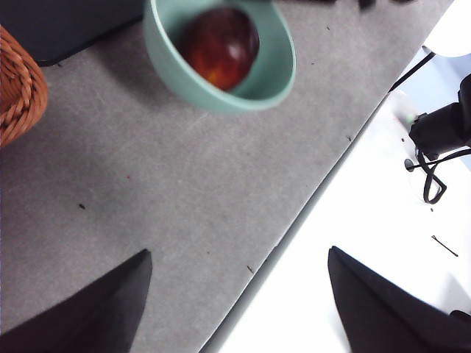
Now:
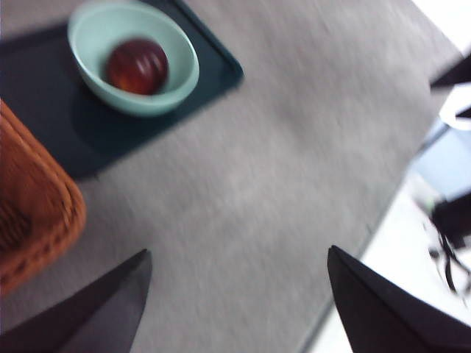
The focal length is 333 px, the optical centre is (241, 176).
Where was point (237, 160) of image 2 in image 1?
hidden
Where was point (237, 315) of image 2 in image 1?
[217, 215]
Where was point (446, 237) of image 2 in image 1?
[422, 151]
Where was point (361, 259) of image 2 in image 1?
[340, 168]
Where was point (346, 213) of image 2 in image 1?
[329, 123]
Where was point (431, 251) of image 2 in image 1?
[407, 164]
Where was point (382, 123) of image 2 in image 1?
[371, 33]
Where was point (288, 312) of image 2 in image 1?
[268, 213]
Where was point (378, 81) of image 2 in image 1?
out of view
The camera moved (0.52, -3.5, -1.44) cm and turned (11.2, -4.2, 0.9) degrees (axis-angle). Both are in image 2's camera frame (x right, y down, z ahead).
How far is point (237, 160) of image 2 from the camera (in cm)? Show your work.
Same point in image 1: hidden, so can't triangulate
Depth by eye ≈ 39.9 cm
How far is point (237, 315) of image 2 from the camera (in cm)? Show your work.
Same point in image 1: (217, 215)
Lens distortion: small
Without the rotation = (217, 215) rotated by (-11.2, 4.2, -0.9) degrees = (242, 283)
Disparity in y = 283 - 315 = -32 px
Pixels from centre = 283 - 176 = 107 px
Depth = (focal length * move down - pixels from centre * move ahead) / disparity = (333 * (-3.5) - 107 * (-1.44)) / (-32) = (-1165.5 - (-154.08)) / (-32) = -1011.42 / (-32) = 31.6 cm
